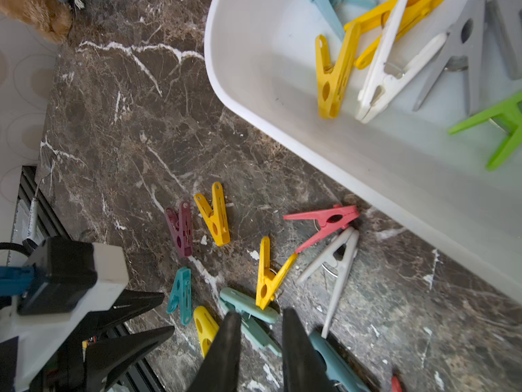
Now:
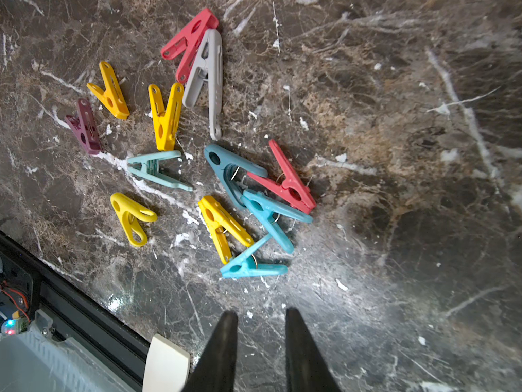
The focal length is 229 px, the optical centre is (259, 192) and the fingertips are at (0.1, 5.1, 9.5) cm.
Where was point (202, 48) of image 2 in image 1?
[337, 246]
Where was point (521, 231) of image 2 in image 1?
out of view
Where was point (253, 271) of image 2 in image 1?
out of view
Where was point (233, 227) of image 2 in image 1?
out of view
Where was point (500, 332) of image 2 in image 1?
out of view
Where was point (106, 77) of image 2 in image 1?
[216, 200]
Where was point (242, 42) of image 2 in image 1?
[383, 250]
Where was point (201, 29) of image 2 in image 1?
[340, 224]
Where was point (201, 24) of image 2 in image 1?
[341, 219]
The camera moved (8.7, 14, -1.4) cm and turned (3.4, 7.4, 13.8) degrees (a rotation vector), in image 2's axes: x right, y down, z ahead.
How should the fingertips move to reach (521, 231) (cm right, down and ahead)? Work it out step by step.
Same point in image 1: out of view, so can't triangulate
Estimated depth ≈ 12.9 cm
Right of the camera = (x − centre x) × depth ÷ focal length = (521 − 259) × 12.9 ÷ 229 = 14.8 cm
Down from the camera = (y − centre y) × depth ÷ focal length = (231 − 192) × 12.9 ÷ 229 = 2.2 cm
Offset = (right, down, depth) − fingertips = (14.8, 2.2, 12.9) − (0.1, 5.1, 9.5) = (14.7, -2.9, 3.4) cm
Between the fingers? no
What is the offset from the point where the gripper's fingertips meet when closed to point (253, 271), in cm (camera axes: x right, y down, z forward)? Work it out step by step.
Same point in image 1: out of view, so can't triangulate
Estimated depth ≈ 18.0 cm
Right of the camera ≈ -0.5 cm
Down from the camera ≈ 5.8 cm
Offset = (right, down, depth) − fingertips = (-0.5, 5.8, 18.0) − (0.1, 5.1, 9.5) = (-0.6, 0.7, 8.5) cm
Between the fingers? no
